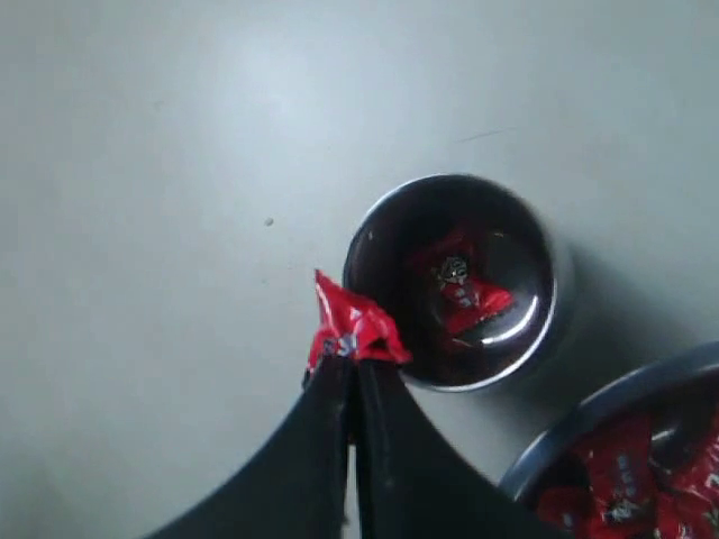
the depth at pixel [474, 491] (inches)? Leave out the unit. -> 3
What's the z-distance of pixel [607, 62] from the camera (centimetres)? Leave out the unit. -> 23
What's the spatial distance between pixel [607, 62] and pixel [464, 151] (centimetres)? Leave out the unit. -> 7
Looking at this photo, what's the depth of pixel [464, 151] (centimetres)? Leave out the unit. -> 25
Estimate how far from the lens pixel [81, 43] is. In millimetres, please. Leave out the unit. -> 352
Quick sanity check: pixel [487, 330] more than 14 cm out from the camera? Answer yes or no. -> yes
